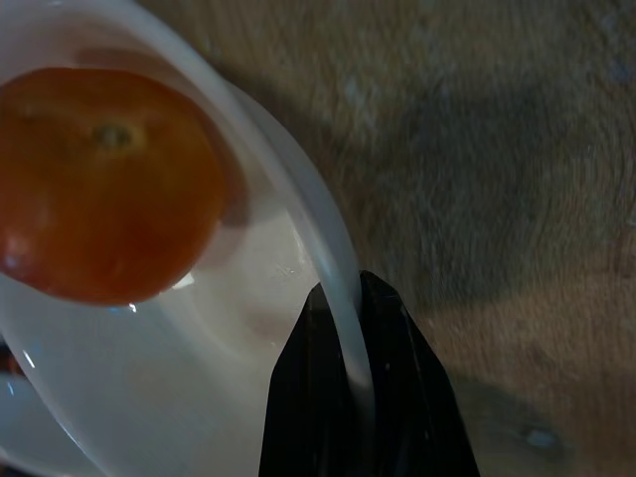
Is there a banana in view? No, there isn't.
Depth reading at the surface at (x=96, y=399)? around 15.0 cm
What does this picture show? A round orange-red fruit that looks like a tomato sits in a white bowl above a worn wooden surface.
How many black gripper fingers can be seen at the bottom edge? Two.
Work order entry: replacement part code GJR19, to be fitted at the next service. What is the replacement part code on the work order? The replacement part code is GJR19.
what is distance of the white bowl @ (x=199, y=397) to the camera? around 15.5 cm
